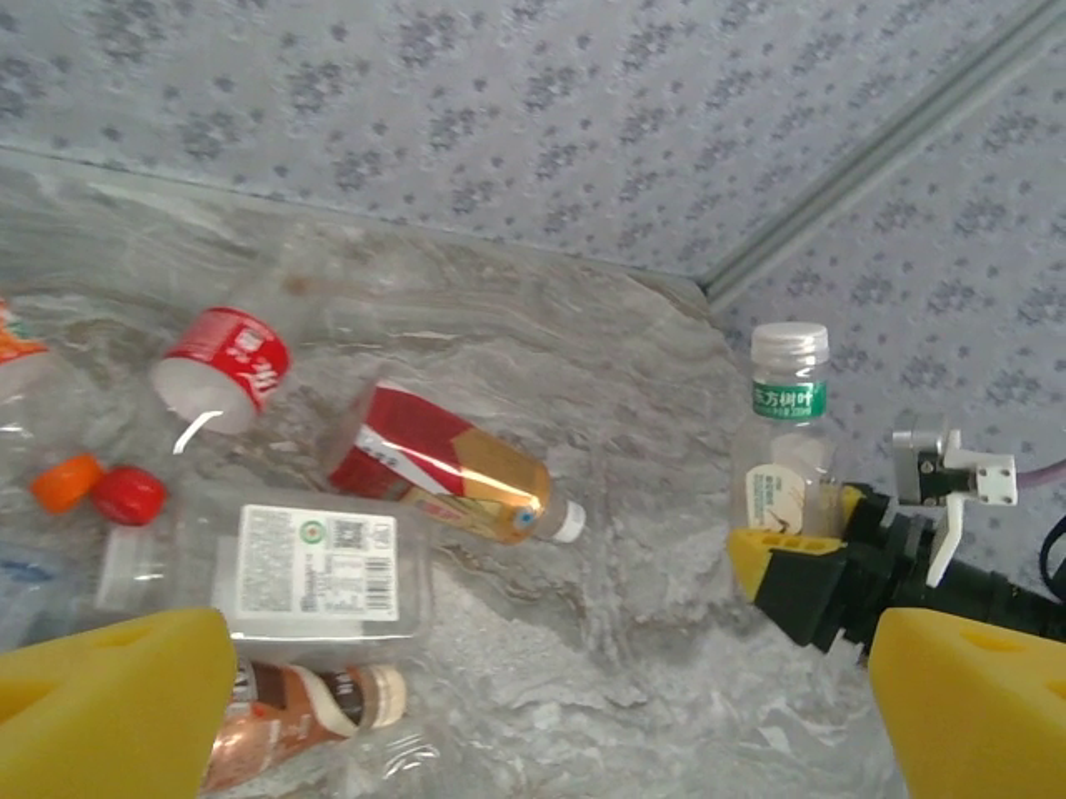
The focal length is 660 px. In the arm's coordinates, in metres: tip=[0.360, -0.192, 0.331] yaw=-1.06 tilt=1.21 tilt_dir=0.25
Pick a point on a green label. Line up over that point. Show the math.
Green label: at (788, 400)
Going straight down, the gripper lands: below the image
Error right in the image ≈ 0.211 m
Error up in the image ≈ 0.195 m
Image right, in the arm's axes = (cos(yaw), sin(yaw)) = (cos(-1.06), sin(-1.06)) = (0.489, -0.872)
Image up, in the arm's axes = (-sin(yaw), cos(yaw)) = (0.872, 0.489)
Move = error right × image right + error up × image up = 0.211 × (0.489, -0.872) + 0.195 × (0.872, 0.489) = (0.273, -0.089) m
Goal = tip + move = (0.360, -0.192) + (0.273, -0.089) = (0.633, -0.281) m
Distance to move = √(0.273² + (-0.089)²) = 0.287 m
Lined up before the move (within 0.02 m)? 0.287 ≥ 0.02, so no
